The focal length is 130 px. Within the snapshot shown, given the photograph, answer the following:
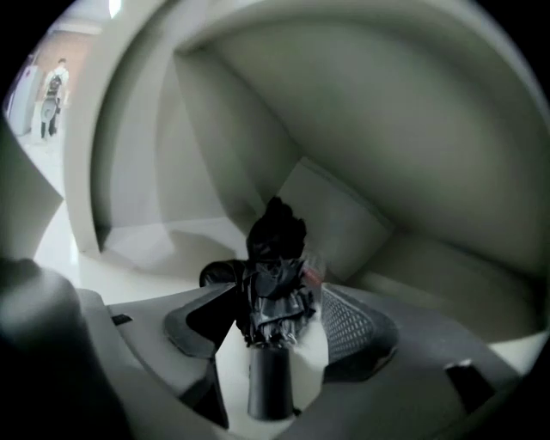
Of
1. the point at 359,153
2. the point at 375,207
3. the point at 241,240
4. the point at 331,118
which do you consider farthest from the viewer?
the point at 375,207

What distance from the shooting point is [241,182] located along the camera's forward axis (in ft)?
0.743

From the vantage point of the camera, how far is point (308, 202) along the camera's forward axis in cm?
32.9

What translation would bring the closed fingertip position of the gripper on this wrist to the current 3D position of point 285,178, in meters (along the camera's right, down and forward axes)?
(0.033, -0.161, 0.224)

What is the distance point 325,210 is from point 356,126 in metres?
0.211

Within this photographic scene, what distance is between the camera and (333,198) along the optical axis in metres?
0.305

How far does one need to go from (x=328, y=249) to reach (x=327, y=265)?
0.045 meters

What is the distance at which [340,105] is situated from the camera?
114 mm

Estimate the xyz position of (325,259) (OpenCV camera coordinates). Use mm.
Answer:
(129, 106, 320)

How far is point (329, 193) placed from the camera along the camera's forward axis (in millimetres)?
309

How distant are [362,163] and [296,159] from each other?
0.574 feet

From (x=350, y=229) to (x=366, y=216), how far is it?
0.172ft

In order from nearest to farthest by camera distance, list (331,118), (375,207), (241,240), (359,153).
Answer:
(331,118) < (359,153) < (241,240) < (375,207)

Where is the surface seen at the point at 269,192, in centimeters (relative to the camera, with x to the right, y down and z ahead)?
(-1.6, -6.6, 31.0)

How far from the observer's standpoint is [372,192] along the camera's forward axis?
0.754 ft

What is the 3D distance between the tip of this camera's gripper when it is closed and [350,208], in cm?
27.6

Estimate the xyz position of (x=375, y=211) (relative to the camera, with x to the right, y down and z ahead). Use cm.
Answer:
(24.4, -1.9, 27.1)

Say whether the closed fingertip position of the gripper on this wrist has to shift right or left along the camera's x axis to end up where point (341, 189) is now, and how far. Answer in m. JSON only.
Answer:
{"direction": "right", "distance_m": 0.170}

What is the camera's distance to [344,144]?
0.176 meters

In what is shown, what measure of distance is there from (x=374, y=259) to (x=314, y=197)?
0.213m

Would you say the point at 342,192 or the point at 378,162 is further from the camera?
the point at 342,192

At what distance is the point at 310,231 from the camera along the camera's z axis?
0.331 metres

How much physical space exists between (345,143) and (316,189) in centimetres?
15.5

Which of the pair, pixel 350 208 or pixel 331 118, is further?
pixel 350 208

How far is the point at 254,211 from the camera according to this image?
30.8 centimetres

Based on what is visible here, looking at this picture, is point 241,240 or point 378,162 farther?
point 241,240
